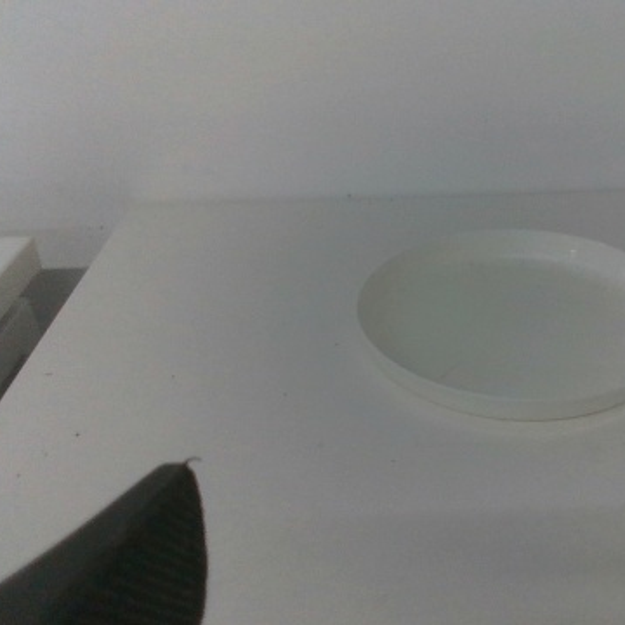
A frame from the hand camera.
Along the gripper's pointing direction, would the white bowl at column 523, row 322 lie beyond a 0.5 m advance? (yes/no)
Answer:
No.
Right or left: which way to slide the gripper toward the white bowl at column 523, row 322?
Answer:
It's right for the white bowl at column 523, row 322.
